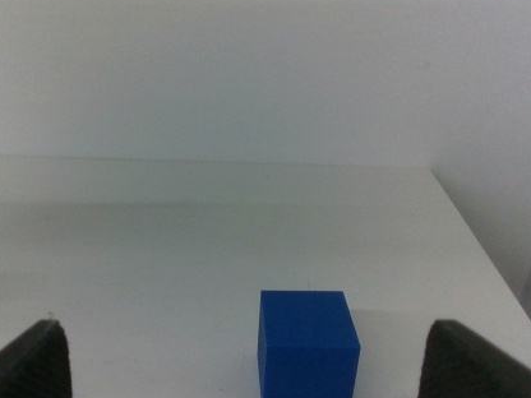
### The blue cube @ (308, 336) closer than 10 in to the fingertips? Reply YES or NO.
YES

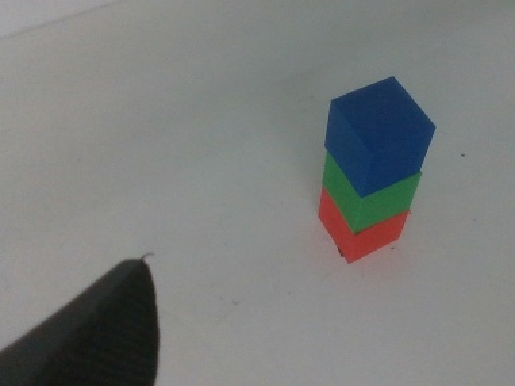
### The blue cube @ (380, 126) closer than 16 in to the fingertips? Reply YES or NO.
YES

